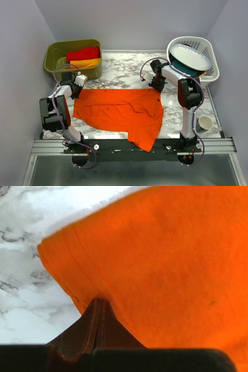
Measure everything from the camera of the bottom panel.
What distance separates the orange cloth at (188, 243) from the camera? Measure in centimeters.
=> about 13.3 cm
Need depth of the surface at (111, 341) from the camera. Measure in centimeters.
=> about 8.3 cm
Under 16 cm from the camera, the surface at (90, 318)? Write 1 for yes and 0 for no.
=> 1
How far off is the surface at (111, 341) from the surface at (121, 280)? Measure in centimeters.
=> about 6.8 cm
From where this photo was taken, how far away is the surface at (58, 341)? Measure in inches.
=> about 3.2 in
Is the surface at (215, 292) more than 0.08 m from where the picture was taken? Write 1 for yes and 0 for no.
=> 1
